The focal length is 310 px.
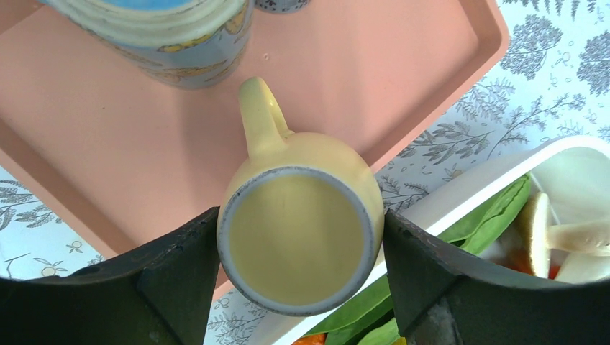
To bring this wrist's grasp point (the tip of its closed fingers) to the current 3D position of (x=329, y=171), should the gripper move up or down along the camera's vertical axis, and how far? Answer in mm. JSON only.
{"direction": "up", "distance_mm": 20}

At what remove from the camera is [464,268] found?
0.077m

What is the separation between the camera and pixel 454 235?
0.227 m

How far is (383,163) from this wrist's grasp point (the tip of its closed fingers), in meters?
0.107

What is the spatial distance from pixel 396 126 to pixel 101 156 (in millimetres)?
220

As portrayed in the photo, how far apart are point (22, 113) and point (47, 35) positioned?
5.3 cm

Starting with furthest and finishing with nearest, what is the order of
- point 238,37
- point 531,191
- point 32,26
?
point 531,191
point 32,26
point 238,37

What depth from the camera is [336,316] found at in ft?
0.688

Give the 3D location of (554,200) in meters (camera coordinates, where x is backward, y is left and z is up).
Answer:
(-0.290, -0.235, -0.024)

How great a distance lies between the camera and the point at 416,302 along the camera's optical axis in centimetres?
9.9

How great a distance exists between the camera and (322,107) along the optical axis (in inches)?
9.41

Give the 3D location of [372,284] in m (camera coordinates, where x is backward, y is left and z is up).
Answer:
(-0.211, -0.045, -0.075)

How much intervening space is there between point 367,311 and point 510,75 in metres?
0.256

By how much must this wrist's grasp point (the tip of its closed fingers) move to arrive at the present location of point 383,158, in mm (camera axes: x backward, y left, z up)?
(-83, -60, 32)

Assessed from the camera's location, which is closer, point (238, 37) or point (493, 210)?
point (238, 37)

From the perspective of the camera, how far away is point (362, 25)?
23.8 centimetres

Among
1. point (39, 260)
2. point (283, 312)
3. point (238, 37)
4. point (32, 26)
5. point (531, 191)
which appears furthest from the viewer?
point (531, 191)

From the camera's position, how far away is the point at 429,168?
28.3 centimetres

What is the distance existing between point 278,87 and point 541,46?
0.861ft

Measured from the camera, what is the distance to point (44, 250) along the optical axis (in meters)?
0.222

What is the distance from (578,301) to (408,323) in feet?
0.233

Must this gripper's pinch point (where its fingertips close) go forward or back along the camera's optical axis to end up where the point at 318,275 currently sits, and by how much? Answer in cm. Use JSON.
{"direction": "back", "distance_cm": 4.0}

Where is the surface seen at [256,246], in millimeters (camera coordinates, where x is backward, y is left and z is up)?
(-108, 17, -25)

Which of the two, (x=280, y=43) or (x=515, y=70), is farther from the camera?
(x=515, y=70)

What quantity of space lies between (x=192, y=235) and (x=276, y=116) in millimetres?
60

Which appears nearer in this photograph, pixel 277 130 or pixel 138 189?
pixel 277 130

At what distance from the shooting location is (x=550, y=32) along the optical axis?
0.295 m
